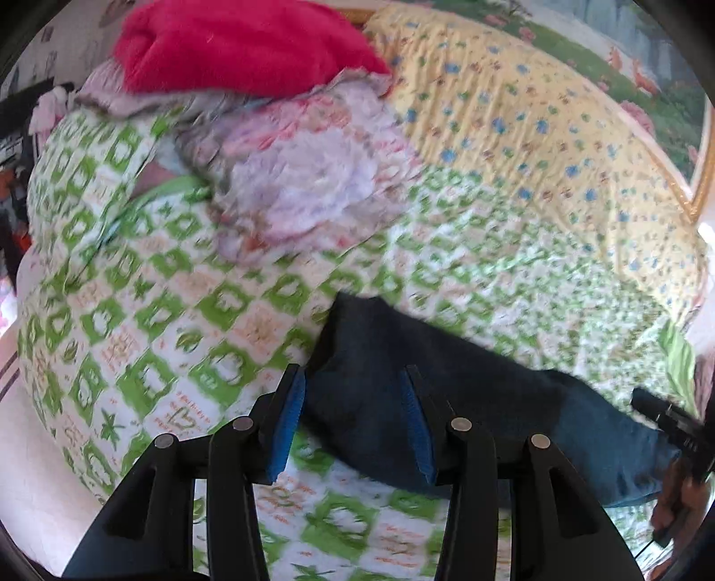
The spot at pixel [355, 211] has a depth from the camera of fifteen inches.
The spot at pixel [557, 149] has a depth from the camera of seventeen inches.
The spot at pixel [424, 464] has a depth from the camera of three inches.
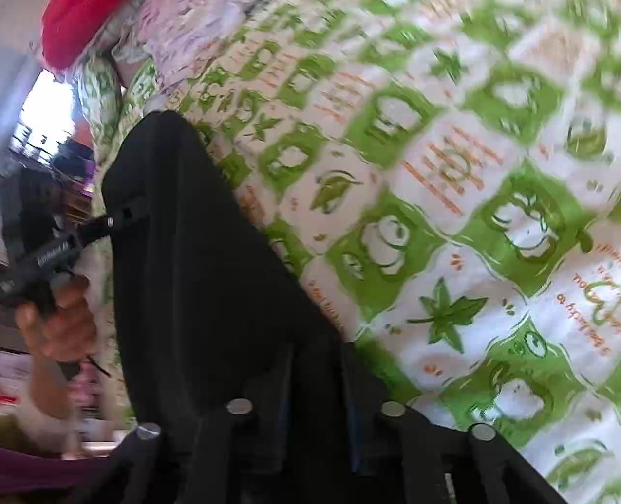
The spot at pixel [493, 207] has a depth from the camera of four inches.
The spot at pixel [418, 261] has a depth from the camera of four inches.
The spot at pixel [435, 121] has a depth from the camera of four inches.
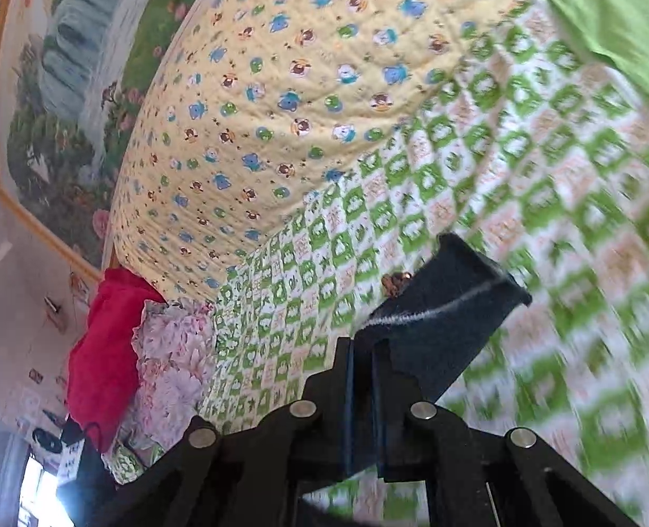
The spot at pixel [517, 154] has a depth from the camera of ten inches.
The spot at pixel [172, 59] has a depth from the camera of twenty inches.
The spot at pixel [572, 81] has a depth from the camera of nine inches.
